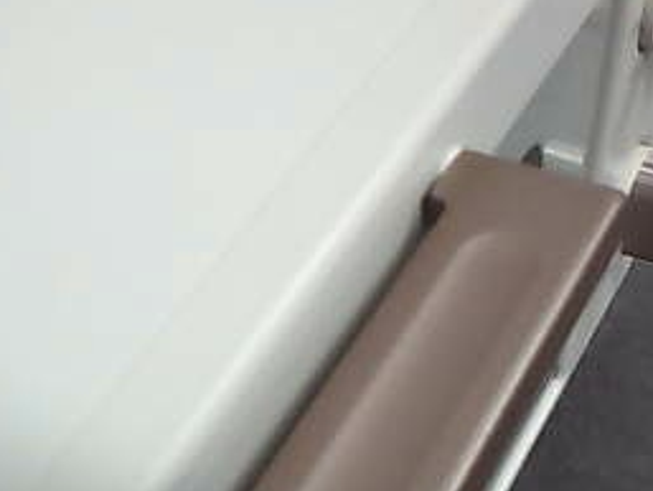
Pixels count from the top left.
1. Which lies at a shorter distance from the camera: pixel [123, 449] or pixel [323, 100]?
Between pixel [123, 449] and pixel [323, 100], the one that comes first in depth is pixel [123, 449].
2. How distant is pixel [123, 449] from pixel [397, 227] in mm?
In the real scene, pixel [397, 227] and pixel [123, 449] are separated by 58 millimetres, point to point.
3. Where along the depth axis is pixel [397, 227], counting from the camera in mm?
The distance between the camera and pixel [397, 227] comes out to 170 millimetres.
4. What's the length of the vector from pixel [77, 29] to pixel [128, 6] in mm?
Straight-line distance, pixel [77, 29] to pixel [128, 6]: 10 millimetres.
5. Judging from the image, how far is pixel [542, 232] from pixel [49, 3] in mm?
A string stretched from pixel [542, 232] to pixel [49, 3] would measure 88 millimetres.
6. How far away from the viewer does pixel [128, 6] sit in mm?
In this image, the depth of pixel [128, 6] is roughly 190 millimetres.
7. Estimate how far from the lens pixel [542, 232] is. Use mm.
The distance between the lens and pixel [542, 232] is 172 millimetres.
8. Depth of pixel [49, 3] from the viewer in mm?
In this image, the depth of pixel [49, 3] is roughly 191 millimetres.
